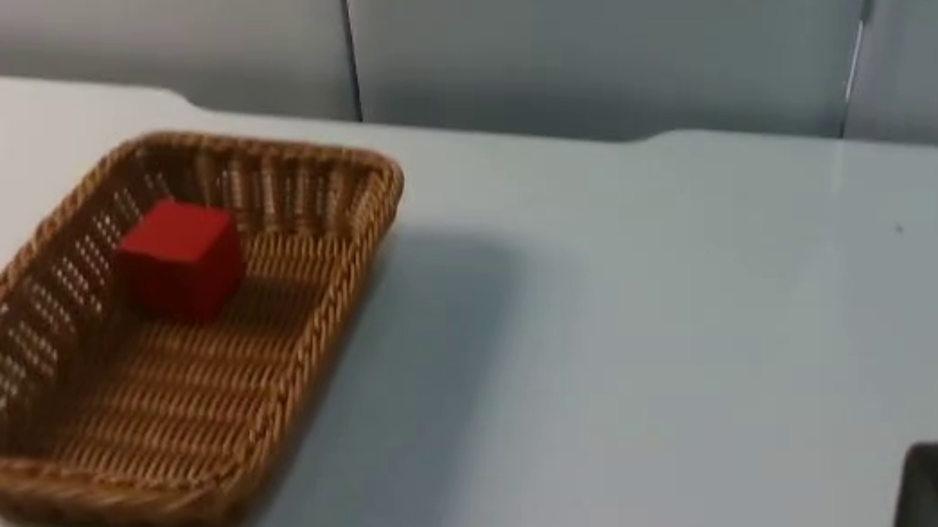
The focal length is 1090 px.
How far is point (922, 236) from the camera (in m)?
0.751
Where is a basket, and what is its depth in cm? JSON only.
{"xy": [132, 421], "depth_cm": 60.2}
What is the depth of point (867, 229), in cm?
75.9
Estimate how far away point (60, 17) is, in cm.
93.8
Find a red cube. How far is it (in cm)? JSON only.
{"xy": [178, 259], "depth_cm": 64.5}
